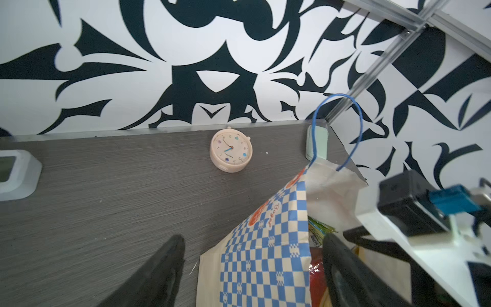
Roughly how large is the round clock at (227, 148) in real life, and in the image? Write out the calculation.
True size: about 12.2 cm
Edges: (211, 141), (249, 159)
Size in the image = sqrt((249 - 211)^2 + (159 - 141)^2) = 42 px
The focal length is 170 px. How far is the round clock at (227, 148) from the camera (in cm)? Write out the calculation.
Depth = focal length * true size / size in the image = 170 * 12.2 / 42 = 49.4 cm
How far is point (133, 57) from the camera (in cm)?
35.4
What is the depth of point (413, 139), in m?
0.595
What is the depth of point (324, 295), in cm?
23.5
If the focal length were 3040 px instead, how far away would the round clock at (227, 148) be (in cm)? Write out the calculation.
Depth = focal length * true size / size in the image = 3040 * 12.2 / 42 = 883.0 cm
